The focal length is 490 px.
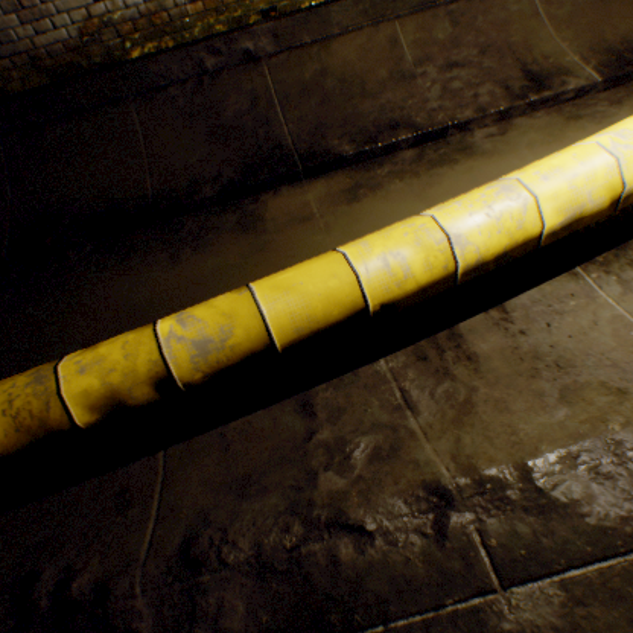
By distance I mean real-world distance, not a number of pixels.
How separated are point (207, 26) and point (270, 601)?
4648 mm

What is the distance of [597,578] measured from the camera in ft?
5.12

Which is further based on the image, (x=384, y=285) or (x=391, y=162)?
(x=391, y=162)

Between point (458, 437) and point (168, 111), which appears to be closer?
point (458, 437)

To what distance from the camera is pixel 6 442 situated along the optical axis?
2.10 metres

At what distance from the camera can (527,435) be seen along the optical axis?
1988mm

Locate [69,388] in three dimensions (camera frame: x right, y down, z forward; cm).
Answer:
(-111, 33, 213)

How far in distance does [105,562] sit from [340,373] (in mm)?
1424

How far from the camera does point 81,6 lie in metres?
4.19

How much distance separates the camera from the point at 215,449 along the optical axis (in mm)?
2398

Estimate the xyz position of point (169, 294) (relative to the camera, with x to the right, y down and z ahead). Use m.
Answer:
(-1.06, -0.14, 3.50)

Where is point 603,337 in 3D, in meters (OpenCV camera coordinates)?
(1.44, 0.12, 2.50)

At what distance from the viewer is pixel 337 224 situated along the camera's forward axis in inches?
146

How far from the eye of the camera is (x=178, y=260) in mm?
3733

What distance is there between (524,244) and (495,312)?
420 millimetres

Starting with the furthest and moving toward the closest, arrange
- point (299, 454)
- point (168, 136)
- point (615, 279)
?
1. point (168, 136)
2. point (615, 279)
3. point (299, 454)

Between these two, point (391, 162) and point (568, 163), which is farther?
point (391, 162)

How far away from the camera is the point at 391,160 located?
4.14 meters

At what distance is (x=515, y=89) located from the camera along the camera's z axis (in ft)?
14.0

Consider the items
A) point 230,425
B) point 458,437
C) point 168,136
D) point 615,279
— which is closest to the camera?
point 458,437

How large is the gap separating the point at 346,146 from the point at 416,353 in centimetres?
219

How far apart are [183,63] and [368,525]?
4370 millimetres

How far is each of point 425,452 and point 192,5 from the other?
427 centimetres
